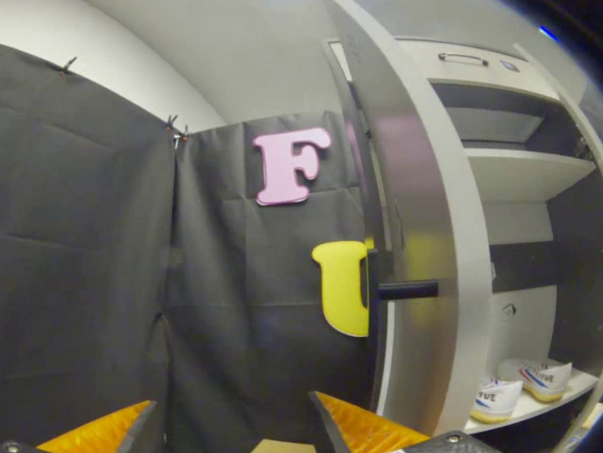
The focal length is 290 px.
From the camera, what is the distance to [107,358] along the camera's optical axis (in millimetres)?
584

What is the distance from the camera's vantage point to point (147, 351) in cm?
72.2

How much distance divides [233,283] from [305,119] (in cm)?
82.0

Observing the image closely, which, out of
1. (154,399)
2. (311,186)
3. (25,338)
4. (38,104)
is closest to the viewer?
(25,338)

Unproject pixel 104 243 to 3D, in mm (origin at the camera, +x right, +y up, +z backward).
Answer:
(-581, -46, -701)

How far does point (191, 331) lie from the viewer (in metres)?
0.85

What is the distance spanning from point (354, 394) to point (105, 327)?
0.81 m

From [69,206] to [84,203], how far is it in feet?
0.19

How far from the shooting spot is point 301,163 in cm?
106.9

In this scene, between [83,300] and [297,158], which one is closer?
[83,300]

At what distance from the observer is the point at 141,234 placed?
0.86 meters

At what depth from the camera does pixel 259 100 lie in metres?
2.54

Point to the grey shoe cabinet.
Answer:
[517, 176]

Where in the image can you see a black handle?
(408, 290)

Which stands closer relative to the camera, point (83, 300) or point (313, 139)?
point (83, 300)

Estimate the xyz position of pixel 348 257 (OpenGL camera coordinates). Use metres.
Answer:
(0.157, -0.110, -0.922)

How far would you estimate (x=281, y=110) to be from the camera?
2.71 meters

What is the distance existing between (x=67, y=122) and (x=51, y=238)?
44.4 cm

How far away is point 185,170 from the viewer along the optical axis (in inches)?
43.60
